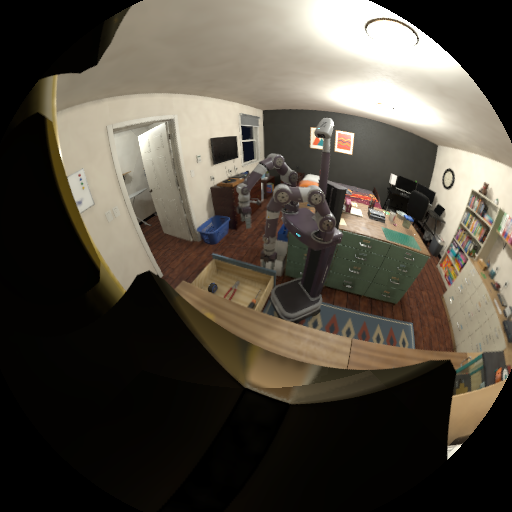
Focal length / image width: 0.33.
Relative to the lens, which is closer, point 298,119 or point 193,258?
point 193,258

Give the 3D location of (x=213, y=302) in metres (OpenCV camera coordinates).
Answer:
(-0.225, 0.246, 0.851)

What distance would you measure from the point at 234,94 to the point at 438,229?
5053 millimetres

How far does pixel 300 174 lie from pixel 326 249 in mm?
3606

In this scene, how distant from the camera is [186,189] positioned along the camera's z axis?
2.211 meters

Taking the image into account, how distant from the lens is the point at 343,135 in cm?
302.8

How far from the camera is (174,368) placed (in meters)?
0.023

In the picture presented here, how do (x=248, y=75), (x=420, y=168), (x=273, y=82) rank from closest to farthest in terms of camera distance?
(x=248, y=75) < (x=273, y=82) < (x=420, y=168)

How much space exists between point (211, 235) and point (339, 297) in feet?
6.621

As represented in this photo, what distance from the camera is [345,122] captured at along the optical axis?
2794 millimetres

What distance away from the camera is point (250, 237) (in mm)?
2835

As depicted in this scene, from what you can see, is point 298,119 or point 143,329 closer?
point 143,329

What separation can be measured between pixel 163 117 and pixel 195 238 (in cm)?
201.6

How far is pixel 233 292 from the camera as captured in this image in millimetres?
1075

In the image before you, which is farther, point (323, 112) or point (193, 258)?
point (323, 112)

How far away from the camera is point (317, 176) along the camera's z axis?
12.292ft

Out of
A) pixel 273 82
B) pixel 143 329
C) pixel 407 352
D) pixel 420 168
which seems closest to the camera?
pixel 143 329

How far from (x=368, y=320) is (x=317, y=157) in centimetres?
401.0

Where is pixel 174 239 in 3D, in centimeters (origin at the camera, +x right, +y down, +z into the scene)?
(-154.4, -31.3, 293.0)

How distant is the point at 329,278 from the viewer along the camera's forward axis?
1773 mm

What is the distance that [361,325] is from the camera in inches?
58.03

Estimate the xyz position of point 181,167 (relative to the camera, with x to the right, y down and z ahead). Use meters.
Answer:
(-1.046, -1.243, 1.984)

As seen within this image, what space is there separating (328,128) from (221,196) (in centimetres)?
228.7
